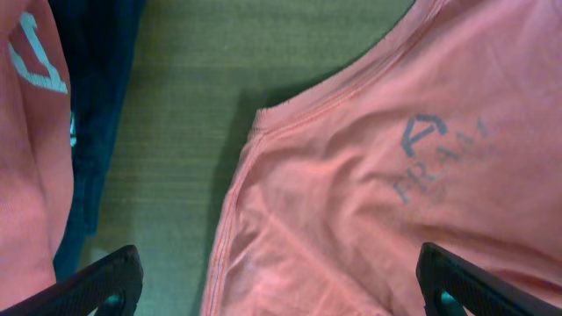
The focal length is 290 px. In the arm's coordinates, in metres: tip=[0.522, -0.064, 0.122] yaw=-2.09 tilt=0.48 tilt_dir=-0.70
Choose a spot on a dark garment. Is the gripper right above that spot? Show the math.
Dark garment: at (97, 22)
Spot straight below the gripper: (264, 205)
Offset right in the picture: about -0.105 m
Offset up in the picture: about 0.116 m
Picture right, in the arm's axes = (cos(yaw), sin(yaw)) = (cos(-2.09), sin(-2.09)) = (-0.496, -0.868)
Picture up, in the arm's axes = (-sin(yaw), cos(yaw)) = (0.868, -0.496)
Move = offset right * picture right + offset up * picture up = -0.105 * (-0.496, -0.868) + 0.116 * (0.868, -0.496) = (0.153, 0.034) m
Target = tip + move = (0.522, -0.064) + (0.153, 0.034) = (0.675, -0.030) m
Distance to move = sqrt(0.153^2 + 0.034^2) = 0.157 m
Lined up (within 0.02 m)? 0.157 >= 0.02, so no
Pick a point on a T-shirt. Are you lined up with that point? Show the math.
T-shirt: at (405, 158)
Spot straight below the gripper: (264, 205)
Offset right in the picture: about 0.113 m
Offset up in the picture: about 0.037 m
Picture right, in the arm's axes = (cos(yaw), sin(yaw)) = (cos(-2.09), sin(-2.09)) = (-0.496, -0.868)
Picture up, in the arm's axes = (-sin(yaw), cos(yaw)) = (0.868, -0.496)
Move = offset right * picture right + offset up * picture up = 0.113 * (-0.496, -0.868) + 0.037 * (0.868, -0.496) = (-0.024, -0.116) m
Target = tip + move = (0.522, -0.064) + (-0.024, -0.116) = (0.498, -0.180) m
Distance to move = sqrt((-0.024)^2 + (-0.116)^2) = 0.118 m
Lined up (within 0.02 m)? 0.118 >= 0.02, so no
